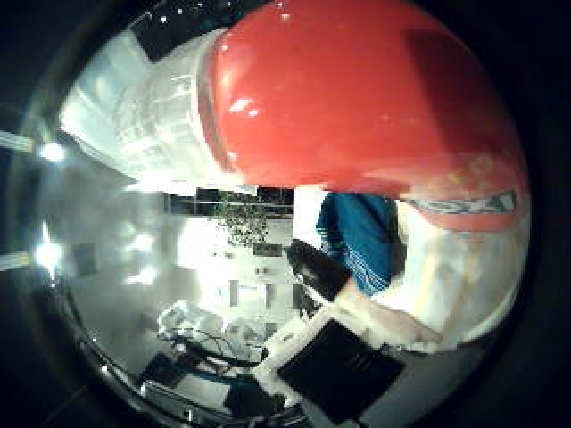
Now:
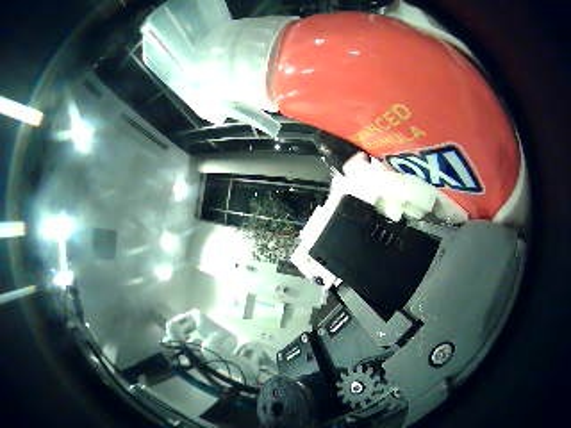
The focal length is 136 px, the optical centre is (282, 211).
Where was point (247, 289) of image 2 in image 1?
[228, 276]
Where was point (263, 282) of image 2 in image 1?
[242, 267]
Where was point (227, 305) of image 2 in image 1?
[212, 295]
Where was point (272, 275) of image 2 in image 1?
[249, 259]
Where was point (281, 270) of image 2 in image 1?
[257, 253]
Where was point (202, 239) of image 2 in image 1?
[176, 235]
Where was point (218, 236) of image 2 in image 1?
[191, 229]
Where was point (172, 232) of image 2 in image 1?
[147, 235]
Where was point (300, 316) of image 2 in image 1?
[283, 295]
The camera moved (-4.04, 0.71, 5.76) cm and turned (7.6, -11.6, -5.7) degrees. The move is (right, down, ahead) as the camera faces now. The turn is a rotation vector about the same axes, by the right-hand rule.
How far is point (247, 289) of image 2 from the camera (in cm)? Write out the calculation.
Match in image 1: (228, 276)
Lens distortion: too large to triangulate
Estimated depth ≈ 354.9 cm
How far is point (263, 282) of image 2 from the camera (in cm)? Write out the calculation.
Match in image 1: (242, 267)
Lens distortion: too large to triangulate
Estimated depth ≈ 352.3 cm
